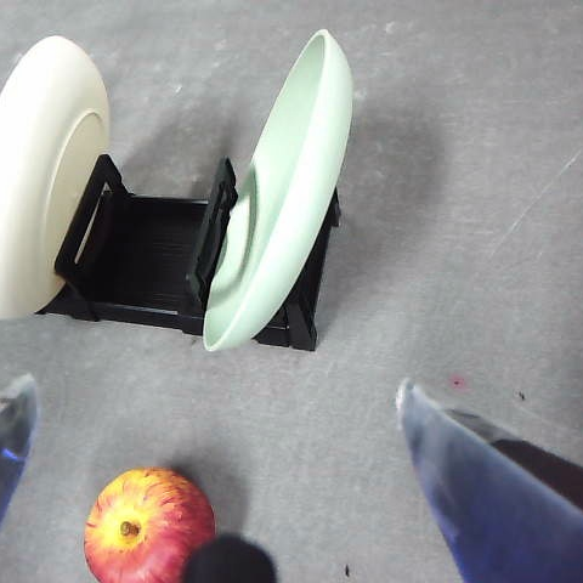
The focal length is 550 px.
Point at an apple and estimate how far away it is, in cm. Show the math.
Pixel: (147, 521)
Endpoints: (86, 525), (214, 525)
Size in pixels = 214 − 86 = 128 px
Actual size ≈ 7.3 cm
Distance = focal length × actual size ÷ size in pixels = 550 × 7.3 ÷ 128 = 31.4 cm
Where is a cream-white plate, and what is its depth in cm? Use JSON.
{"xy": [47, 128], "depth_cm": 31.1}
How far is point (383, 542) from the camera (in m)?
0.321
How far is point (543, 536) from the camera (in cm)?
8.5
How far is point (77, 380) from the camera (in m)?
0.427
